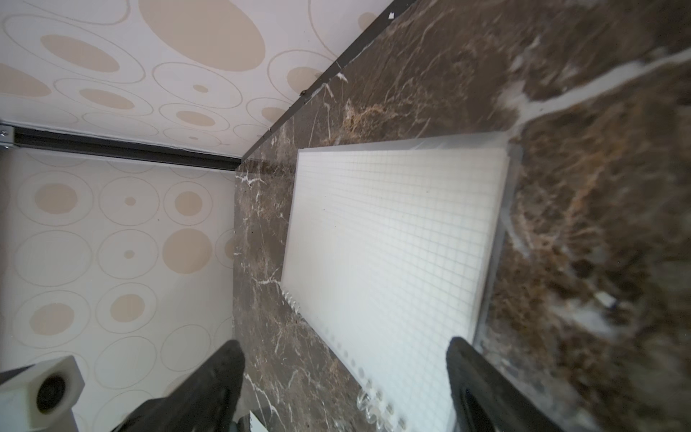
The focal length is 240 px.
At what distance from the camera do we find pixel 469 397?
3.21 inches

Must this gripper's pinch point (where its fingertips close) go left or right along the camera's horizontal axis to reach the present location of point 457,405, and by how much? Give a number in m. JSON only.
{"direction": "right", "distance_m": 0.041}

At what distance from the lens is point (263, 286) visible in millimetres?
386

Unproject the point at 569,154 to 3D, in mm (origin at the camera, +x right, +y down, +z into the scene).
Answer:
(79, -19, 84)

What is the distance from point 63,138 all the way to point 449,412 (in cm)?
74.2

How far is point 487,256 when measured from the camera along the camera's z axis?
10.6cm

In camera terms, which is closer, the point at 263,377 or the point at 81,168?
the point at 263,377

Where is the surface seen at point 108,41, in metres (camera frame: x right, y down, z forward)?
(-0.241, -0.165, 0.247)

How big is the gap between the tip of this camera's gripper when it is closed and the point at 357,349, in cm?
9.6

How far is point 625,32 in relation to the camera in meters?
0.07

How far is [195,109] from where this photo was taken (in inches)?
15.42

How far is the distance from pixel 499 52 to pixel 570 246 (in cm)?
7.9

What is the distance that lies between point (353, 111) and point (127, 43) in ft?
0.84

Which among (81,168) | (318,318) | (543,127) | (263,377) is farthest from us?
(81,168)

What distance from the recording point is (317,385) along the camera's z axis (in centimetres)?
23.2

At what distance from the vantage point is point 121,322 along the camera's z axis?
535 millimetres

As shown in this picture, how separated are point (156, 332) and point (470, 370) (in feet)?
2.36

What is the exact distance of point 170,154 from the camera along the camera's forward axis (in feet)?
1.88

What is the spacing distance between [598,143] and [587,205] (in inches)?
0.74

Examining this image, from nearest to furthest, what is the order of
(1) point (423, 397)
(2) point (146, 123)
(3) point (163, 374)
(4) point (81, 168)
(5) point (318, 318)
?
1. (1) point (423, 397)
2. (5) point (318, 318)
3. (2) point (146, 123)
4. (4) point (81, 168)
5. (3) point (163, 374)

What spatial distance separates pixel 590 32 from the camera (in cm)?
8.0

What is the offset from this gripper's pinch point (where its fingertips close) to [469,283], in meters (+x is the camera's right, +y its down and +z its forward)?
(0.057, -0.021, 0.016)

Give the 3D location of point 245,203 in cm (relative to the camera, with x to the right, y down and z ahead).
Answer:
(-20.3, -2.0, 50.3)

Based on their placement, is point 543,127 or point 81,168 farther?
point 81,168

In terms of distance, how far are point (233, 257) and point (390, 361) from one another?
24.18 inches

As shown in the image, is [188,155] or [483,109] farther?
[188,155]

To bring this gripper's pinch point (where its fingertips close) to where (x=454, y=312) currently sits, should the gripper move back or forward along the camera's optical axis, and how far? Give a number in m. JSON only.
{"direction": "forward", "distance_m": 0.022}
